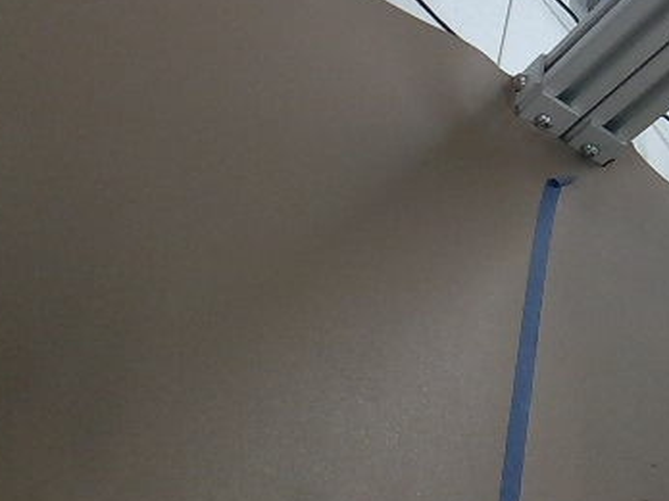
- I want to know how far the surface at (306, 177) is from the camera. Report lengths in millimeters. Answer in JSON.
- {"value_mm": 401}
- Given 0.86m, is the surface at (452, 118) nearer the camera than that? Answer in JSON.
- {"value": true}
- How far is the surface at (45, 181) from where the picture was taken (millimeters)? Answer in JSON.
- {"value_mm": 340}
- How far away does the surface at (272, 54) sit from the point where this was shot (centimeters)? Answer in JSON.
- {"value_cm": 42.7}
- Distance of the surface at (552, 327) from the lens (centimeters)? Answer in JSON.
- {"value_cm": 42.7}
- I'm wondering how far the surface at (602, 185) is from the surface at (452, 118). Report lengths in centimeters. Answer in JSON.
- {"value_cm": 10.1}
